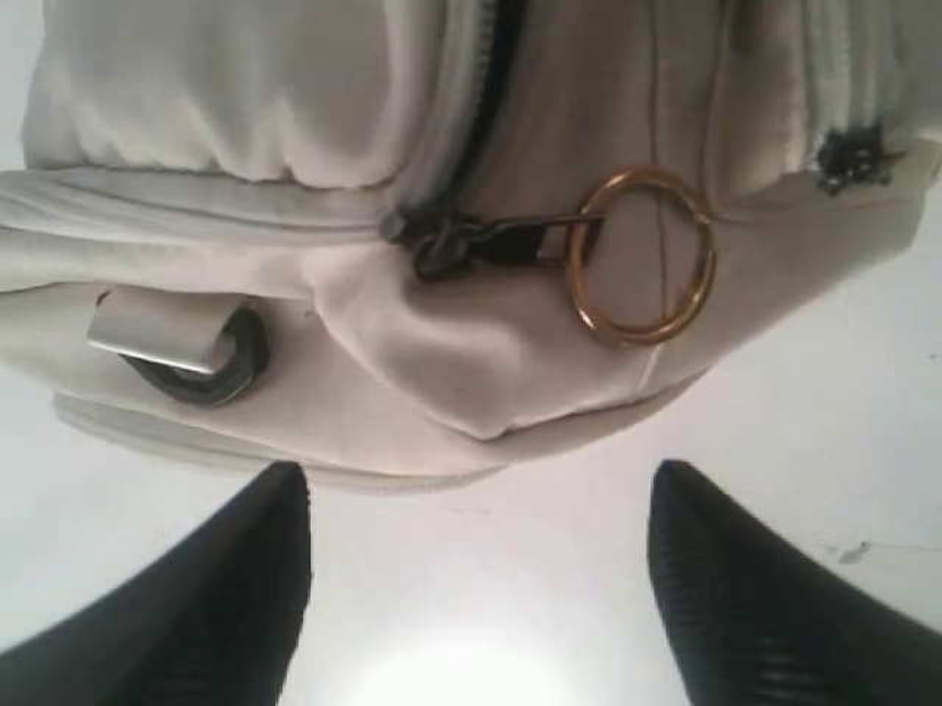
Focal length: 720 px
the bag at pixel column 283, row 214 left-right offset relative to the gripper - 3.2 cm left.
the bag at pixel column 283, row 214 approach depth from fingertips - 1.8 cm.
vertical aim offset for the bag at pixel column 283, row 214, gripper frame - 4.6 cm up.
